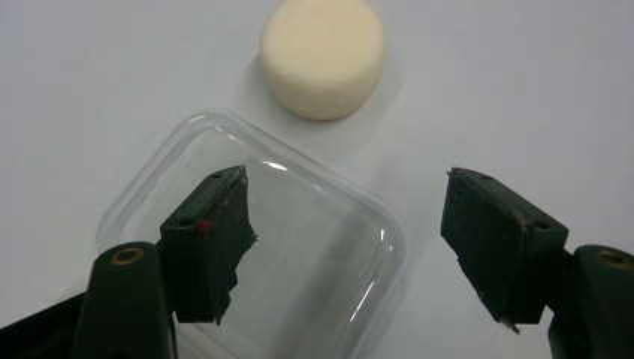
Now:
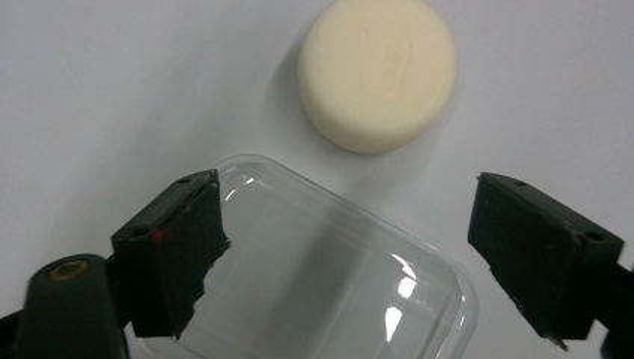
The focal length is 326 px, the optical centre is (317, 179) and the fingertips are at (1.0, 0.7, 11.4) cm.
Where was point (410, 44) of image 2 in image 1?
[345, 22]
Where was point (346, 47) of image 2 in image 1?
[295, 25]
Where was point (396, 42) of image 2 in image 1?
[335, 21]
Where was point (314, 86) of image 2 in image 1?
[270, 55]
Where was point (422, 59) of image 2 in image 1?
[355, 32]
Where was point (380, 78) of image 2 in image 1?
[320, 45]
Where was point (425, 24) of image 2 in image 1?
[358, 10]
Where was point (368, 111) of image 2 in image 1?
[308, 65]
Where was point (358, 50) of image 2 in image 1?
[304, 26]
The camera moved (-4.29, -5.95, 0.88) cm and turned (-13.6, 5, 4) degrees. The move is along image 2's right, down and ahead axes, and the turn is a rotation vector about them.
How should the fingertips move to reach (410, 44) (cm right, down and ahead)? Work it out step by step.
Match in image 1: (345, 22)
Lens distortion: small
Without the rotation = (345, 22) rotated by (13.6, -5, -4) degrees = (303, -88)
Disparity in y = -88 - 44 = -132 px
Pixels from centre = -88 - 179 = -267 px
Depth = (focal length · move down - pixels from centre · move ahead) / disparity = (326 · (-5.95) - (-267) · 0.88) / (-132) = (-1939.7 - (-234.96)) / (-132) = -1704.74 / (-132) = 12.9 cm
Right of the camera = (x - centre x) · depth / focal length = (410 - 317) · 12.9 / 326 = 3.7 cm
Down from the camera = (y - centre y) · depth / focal length = (44 - 179) · 12.9 / 326 = -5.3 cm
Offset = (right, down, depth) - fingertips = (3.7, -5.3, 12.9) - (1.0, 0.7, 11.4) = (2.7, -6.0, 1.5) cm
Between the fingers? no
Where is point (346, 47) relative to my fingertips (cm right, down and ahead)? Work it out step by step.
Match in image 1: (295, 25)
Lens distortion: small
Without the rotation = (295, 25) rotated by (13.6, -5, -4) degrees = (244, -83)
Disparity in y = -83 - 47 = -130 px
Pixels from centre = -83 - 179 = -262 px
Depth = (focal length · move down - pixels from centre · move ahead) / disparity = (326 · (-5.95) - (-262) · 0.88) / (-130) = (-1939.7 - (-230.56)) / (-130) = -1709.14 / (-130) = 13.1 cm
Right of the camera = (x - centre x) · depth / focal length = (346 - 317) · 13.1 / 326 = 1.2 cm
Down from the camera = (y - centre y) · depth / focal length = (47 - 179) · 13.1 / 326 = -5.3 cm
Offset = (right, down, depth) - fingertips = (1.2, -5.3, 13.1) - (1.0, 0.7, 11.4) = (0.2, -6.0, 1.7) cm
Between the fingers? no
